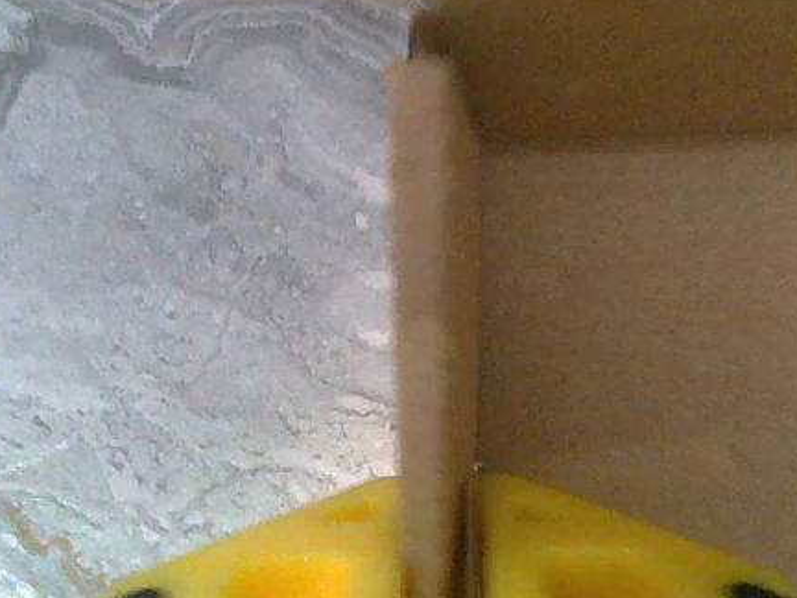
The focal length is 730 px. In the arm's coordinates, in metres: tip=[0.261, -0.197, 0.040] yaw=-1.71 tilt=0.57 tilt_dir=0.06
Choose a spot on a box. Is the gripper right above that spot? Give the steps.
Box: at (703, 91)
Spot straight below the gripper: (441, 517)
Gap right in the picture: about 0.035 m
Gap up in the picture: about 0.053 m
Picture right, in the arm's axes = (cos(yaw), sin(yaw)) = (cos(-1.71), sin(-1.71)) = (-0.139, -0.990)
Picture up, in the arm's axes = (-sin(yaw), cos(yaw)) = (0.990, -0.139)
Move = gap right * picture right + gap up * picture up = 0.035 * (-0.139, -0.990) + 0.053 * (0.990, -0.139) = (0.048, -0.042) m
Goal = tip + move = (0.261, -0.197) + (0.048, -0.042) = (0.309, -0.239) m
Distance to move = sqrt(0.048^2 + (-0.042)^2) = 0.064 m
Lined up (within 0.02 m)? 0.064 >= 0.02, so no
